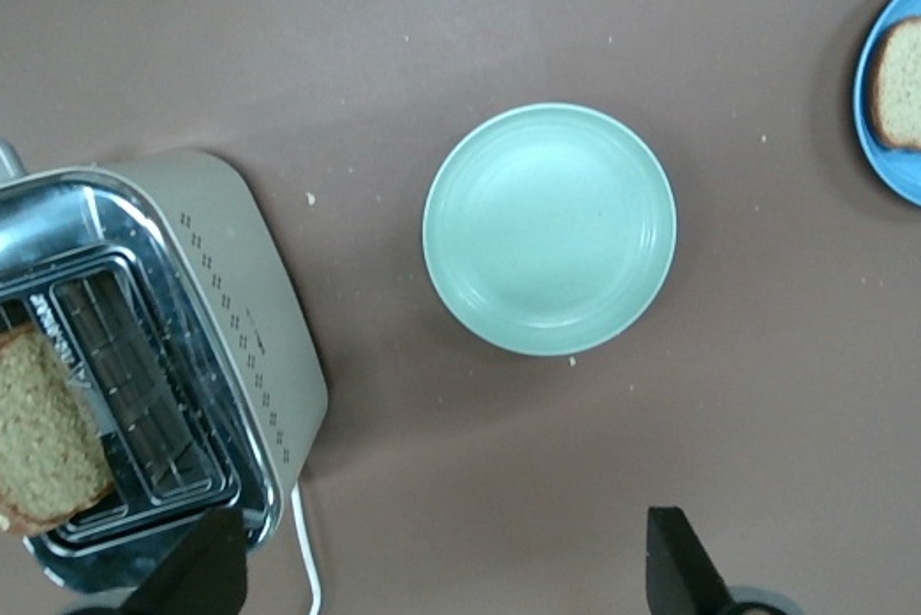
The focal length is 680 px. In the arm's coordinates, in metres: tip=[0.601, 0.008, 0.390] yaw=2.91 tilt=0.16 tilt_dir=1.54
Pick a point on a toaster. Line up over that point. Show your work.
Toaster: pixel (117, 362)
Spot straight below the gripper: (461, 220)
Gap right in the picture ≈ -0.199 m
Gap up in the picture ≈ -0.046 m
Picture right, in the arm's axes = (cos(yaw), sin(yaw)) = (cos(2.91), sin(2.91)) = (-0.973, 0.230)
Picture up, in the arm's axes = (-sin(yaw), cos(yaw)) = (-0.230, -0.973)
Move = gap right · picture right + gap up · picture up = -0.199 · (-0.973, 0.230) + (-0.046) · (-0.230, -0.973) = (0.204, -0.001) m
Target = tip + move = (0.601, 0.008) + (0.204, -0.001) = (0.805, 0.007) m
Distance to move = √(0.204² + (-0.001)²) = 0.204 m
Already lined up (within 0.02 m)? 0.204 ≥ 0.02, so no
